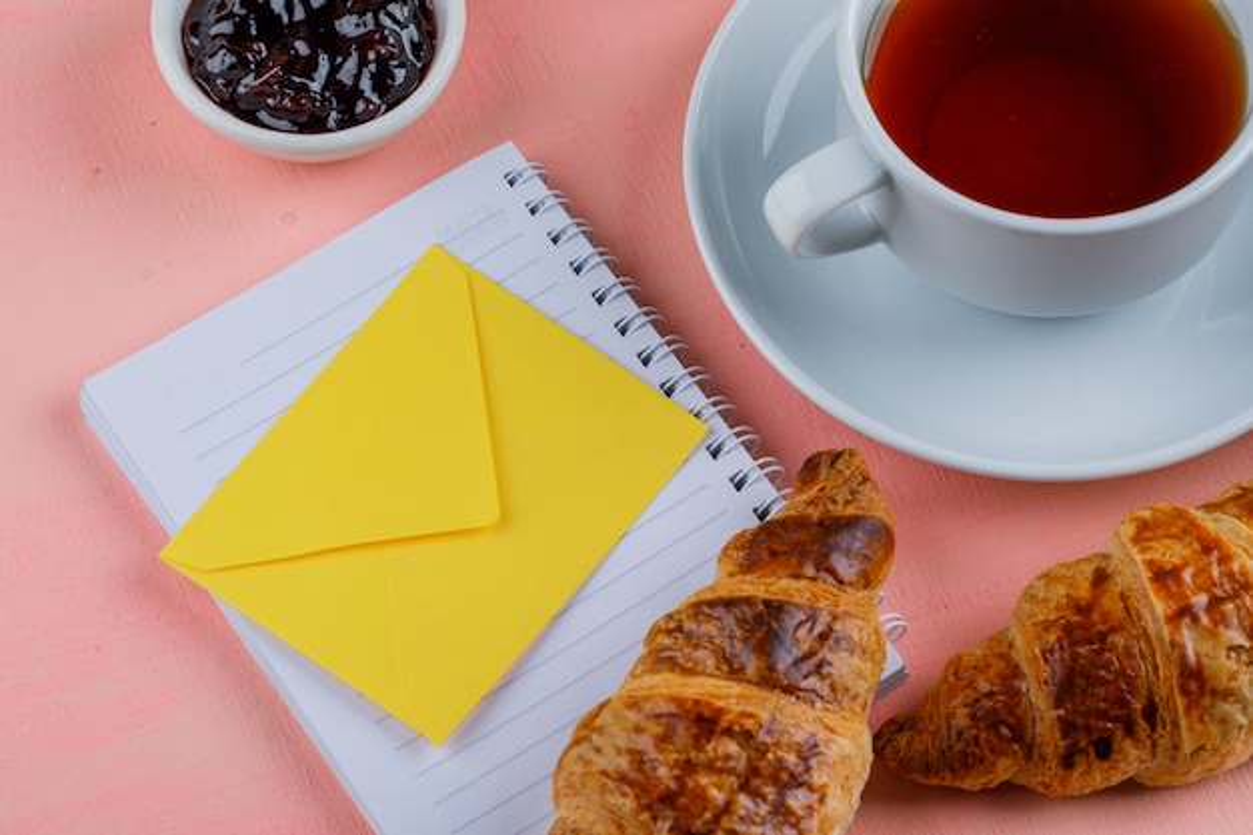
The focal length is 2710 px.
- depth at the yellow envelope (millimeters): 579
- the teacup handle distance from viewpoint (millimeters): 522
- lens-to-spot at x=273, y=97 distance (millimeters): 586
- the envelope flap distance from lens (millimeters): 584
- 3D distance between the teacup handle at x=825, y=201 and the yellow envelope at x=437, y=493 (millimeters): 113
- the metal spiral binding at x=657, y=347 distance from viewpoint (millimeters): 590
